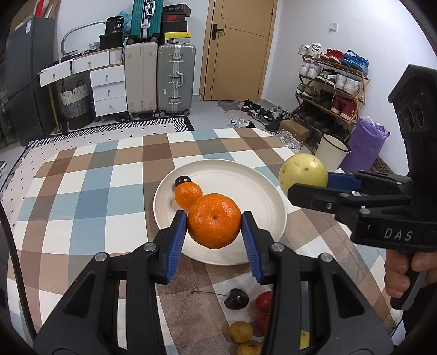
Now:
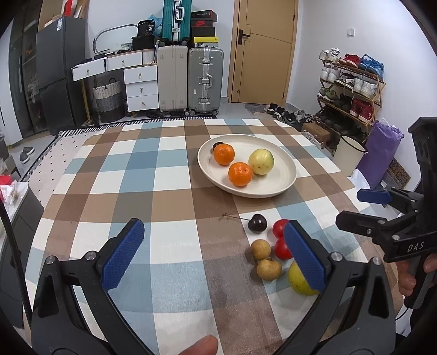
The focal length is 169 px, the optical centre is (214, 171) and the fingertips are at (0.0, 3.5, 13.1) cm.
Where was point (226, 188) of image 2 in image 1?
[196, 256]
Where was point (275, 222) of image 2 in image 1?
[258, 295]
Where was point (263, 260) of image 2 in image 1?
[244, 345]
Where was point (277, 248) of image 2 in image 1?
[260, 324]
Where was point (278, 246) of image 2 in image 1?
[262, 323]
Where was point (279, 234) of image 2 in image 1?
[264, 310]
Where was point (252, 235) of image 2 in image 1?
[230, 313]
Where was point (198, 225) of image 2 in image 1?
[163, 304]
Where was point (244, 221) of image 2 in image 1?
[219, 296]
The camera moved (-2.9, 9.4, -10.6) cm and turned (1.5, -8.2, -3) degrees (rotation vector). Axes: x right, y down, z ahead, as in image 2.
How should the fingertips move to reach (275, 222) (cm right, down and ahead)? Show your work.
Match in image 1: (258, 295)
Lens distortion: too large to triangulate
Estimated depth: about 27.3 cm
Right of the camera: about 10.7 cm
Down from the camera: about 9.0 cm
Offset = (right, down, depth) - fingertips = (10.7, 9.0, 27.3) - (0.0, 3.5, 13.1) = (10.7, 5.5, 14.2) cm
Would the fingertips close on that exact spot? no
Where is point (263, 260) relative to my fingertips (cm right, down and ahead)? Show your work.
Match in image 1: (244, 345)
Lens distortion: too large to triangulate
Estimated depth: about 21.4 cm
Right of the camera: about 7.2 cm
Down from the camera: about 13.0 cm
Offset = (right, down, depth) - fingertips = (7.2, 13.0, 21.4) - (0.0, 3.5, 13.1) = (7.2, 9.5, 8.3) cm
Would the fingertips close on that exact spot? no
